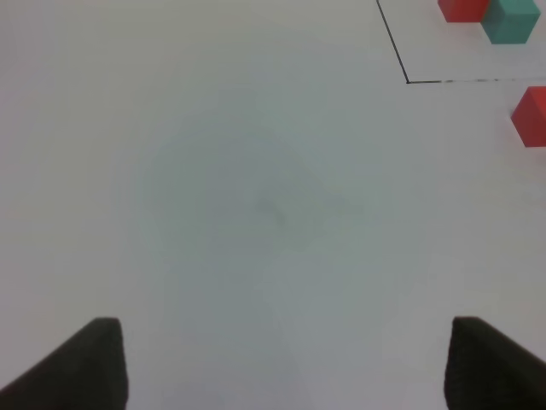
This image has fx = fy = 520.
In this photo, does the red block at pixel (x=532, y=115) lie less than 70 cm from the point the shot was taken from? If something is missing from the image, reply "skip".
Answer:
yes
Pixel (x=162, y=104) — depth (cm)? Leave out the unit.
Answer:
45.9
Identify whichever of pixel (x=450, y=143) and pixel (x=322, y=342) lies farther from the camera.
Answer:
pixel (x=450, y=143)
